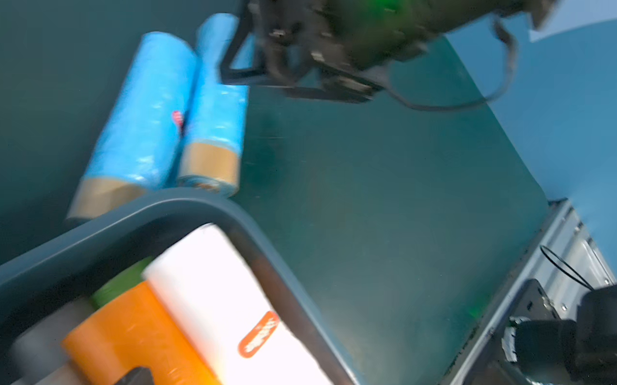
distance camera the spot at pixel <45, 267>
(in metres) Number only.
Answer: 0.155
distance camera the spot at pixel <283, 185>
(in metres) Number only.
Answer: 0.305
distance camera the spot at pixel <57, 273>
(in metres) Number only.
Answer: 0.168
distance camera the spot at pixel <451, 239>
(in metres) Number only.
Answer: 0.391
